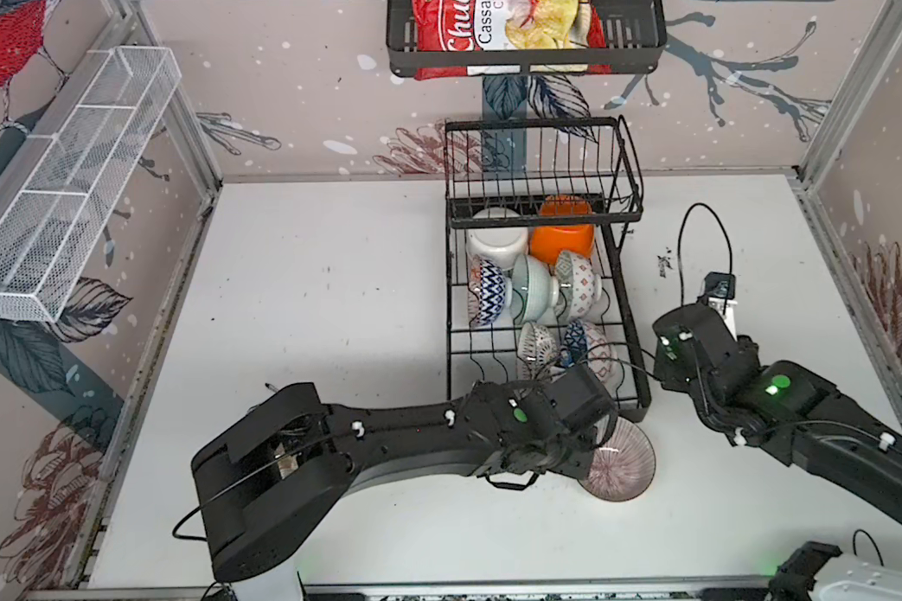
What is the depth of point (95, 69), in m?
0.875
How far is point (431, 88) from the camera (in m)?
1.147
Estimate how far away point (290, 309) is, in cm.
105.6
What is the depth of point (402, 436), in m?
0.516
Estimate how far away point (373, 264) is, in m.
1.110
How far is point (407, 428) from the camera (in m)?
0.525
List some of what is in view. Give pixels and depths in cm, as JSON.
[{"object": "white ceramic bowl", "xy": [499, 235], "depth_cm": 104.2}, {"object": "orange plastic bowl", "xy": [546, 242], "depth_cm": 105.3}, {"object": "white wire mesh basket", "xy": [32, 259], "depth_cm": 71.7}, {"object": "red cassava chips bag", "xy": [463, 2], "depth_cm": 89.4}]
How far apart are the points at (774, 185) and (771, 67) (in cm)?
24.3
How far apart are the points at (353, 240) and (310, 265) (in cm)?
8.8
